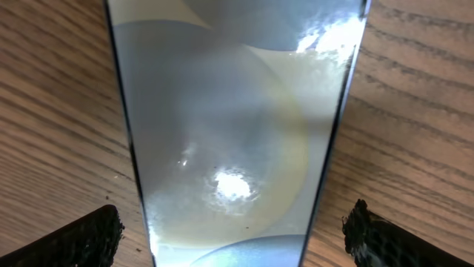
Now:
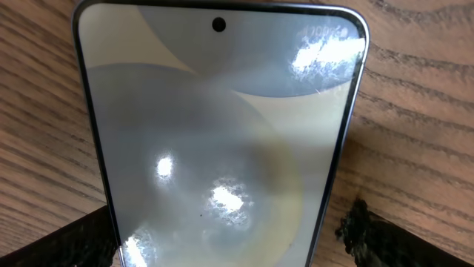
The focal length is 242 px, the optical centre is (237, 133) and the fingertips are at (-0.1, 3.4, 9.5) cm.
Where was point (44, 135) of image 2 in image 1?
[75, 93]
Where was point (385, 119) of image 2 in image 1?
[390, 78]
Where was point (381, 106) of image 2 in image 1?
[385, 65]
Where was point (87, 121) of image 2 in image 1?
[114, 79]
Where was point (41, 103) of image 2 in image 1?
[73, 62]
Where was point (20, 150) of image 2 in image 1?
[55, 107]
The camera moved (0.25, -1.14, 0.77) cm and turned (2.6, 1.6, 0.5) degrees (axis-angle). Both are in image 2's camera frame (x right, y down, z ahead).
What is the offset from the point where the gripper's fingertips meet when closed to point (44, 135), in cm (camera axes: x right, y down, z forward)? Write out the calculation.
Match in image 1: (75, 93)
Lens distortion: small
Without the rotation = (75, 93) rotated by (-2.6, -1.6, -0.5) degrees = (66, 105)
Disparity in y = 105 - 135 = -30 px
Pixels from centre = 105 - 133 = -28 px
Depth = (focal length * move down - pixels from centre * move ahead) / disparity = (242 * (-1.14) - (-28) * 0.77) / (-30) = (-275.88 - (-21.56)) / (-30) = -254.32 / (-30) = 8.5 cm
Right of the camera ≈ -6.9 cm
Down from the camera ≈ 0.0 cm
From the fingertips = (right, down, depth) - fingertips = (-6.9, 0.0, 8.5) - (-0.1, 3.4, 9.5) = (-6.8, -3.4, -1.0) cm
Is that point where the fingertips would close? no
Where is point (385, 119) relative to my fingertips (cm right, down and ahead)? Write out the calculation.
Match in image 1: (390, 78)
Lens distortion: small
Without the rotation = (390, 78) rotated by (-2.6, -1.6, -0.5) degrees = (379, 89)
Disparity in y = 89 - 119 = -30 px
Pixels from centre = 89 - 133 = -44 px
Depth = (focal length * move down - pixels from centre * move ahead) / disparity = (242 * (-1.14) - (-44) * 0.77) / (-30) = (-275.88 - (-33.88)) / (-30) = -242 / (-30) = 8.1 cm
Right of the camera = (x - centre x) * depth / focal length = (385 - 237) * 8.1 / 242 = 5.0 cm
Down from the camera = (y - centre y) * depth / focal length = (119 - 133) * 8.1 / 242 = -0.5 cm
From the fingertips = (right, down, depth) - fingertips = (5.0, -0.5, 8.1) - (-0.1, 3.4, 9.5) = (5.1, -3.9, -1.4) cm
Is that point where the fingertips would close? no
